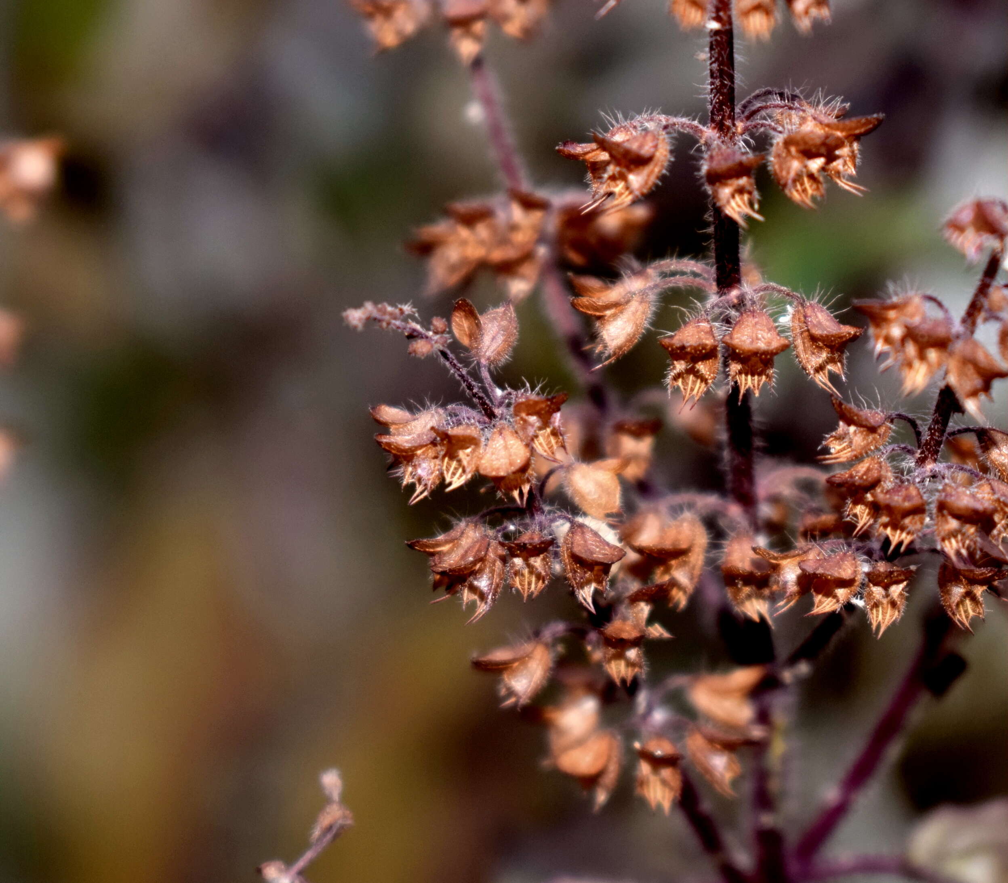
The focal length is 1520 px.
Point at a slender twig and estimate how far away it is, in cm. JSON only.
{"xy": [874, 744], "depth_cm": 9.1}
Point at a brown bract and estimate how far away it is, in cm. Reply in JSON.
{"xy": [819, 156], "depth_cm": 6.4}
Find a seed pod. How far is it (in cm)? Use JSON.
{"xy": [622, 162], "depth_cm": 6.5}
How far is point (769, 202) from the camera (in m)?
0.12
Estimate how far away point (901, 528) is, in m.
0.07
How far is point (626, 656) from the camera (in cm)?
7.2
